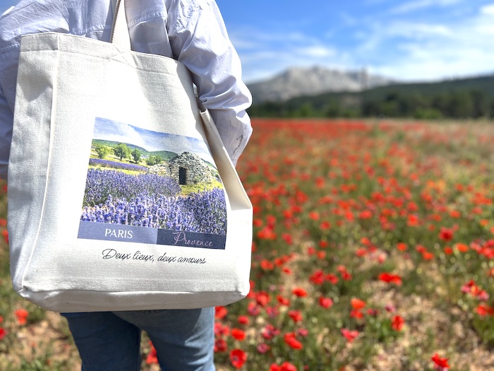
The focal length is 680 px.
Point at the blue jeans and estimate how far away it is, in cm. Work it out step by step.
Location: (161, 329)
Opposite edges: (73, 338), (213, 339)
Apparent size = √((213 − 73)² + (339 − 338)²) = 140 px
Physical size ≈ 28.0 cm
Distance = focal length × physical size ÷ apparent size = 680 × 28.0 ÷ 140 = 136.0 cm
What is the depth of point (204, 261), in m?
1.181
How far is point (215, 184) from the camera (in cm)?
120.3
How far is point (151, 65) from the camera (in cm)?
116.5
